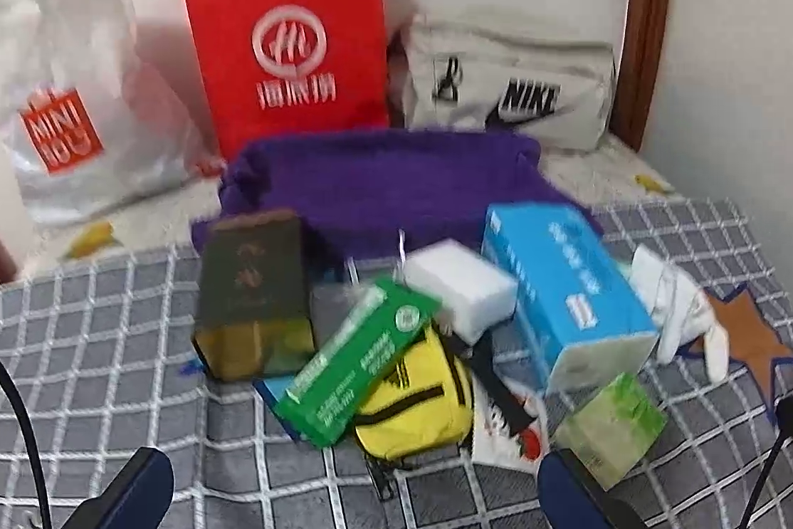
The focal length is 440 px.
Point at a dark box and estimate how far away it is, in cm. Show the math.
Pixel: (254, 296)
Endpoints: (196, 302), (310, 292)
Apparent size = sqrt((310 - 196)^2 + (302 - 292)^2) = 114 px
Real size ≈ 7.8 cm
Distance = focal length * real size / apparent size = 440 * 7.8 / 114 = 30.1 cm
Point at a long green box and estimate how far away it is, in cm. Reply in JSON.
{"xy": [357, 364], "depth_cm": 28.6}
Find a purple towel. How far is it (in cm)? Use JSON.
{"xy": [386, 182], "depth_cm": 47.6}
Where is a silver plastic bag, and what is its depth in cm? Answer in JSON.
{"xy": [80, 90], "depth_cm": 34.3}
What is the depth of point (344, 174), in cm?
49.4
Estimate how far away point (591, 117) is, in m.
0.51
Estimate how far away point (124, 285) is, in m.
0.37
